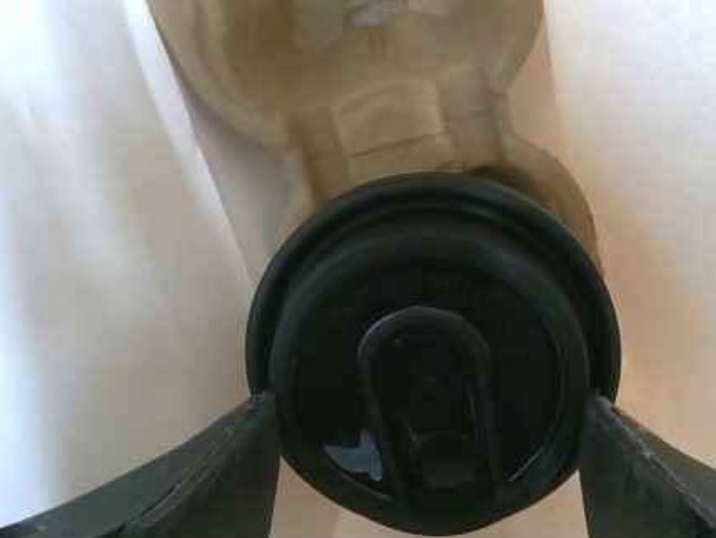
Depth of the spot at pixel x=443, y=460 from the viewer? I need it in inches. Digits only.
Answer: 6.0
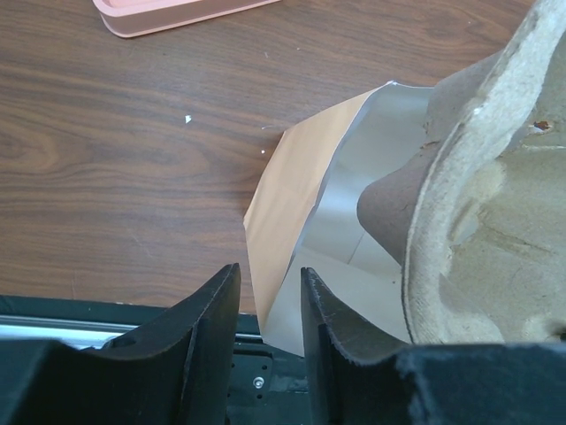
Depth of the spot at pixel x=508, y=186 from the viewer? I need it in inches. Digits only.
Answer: 5.2
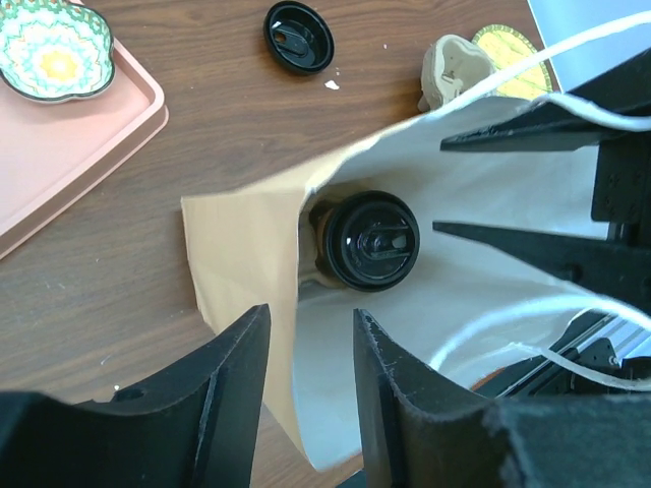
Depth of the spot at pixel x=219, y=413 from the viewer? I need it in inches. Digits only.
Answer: 3.1
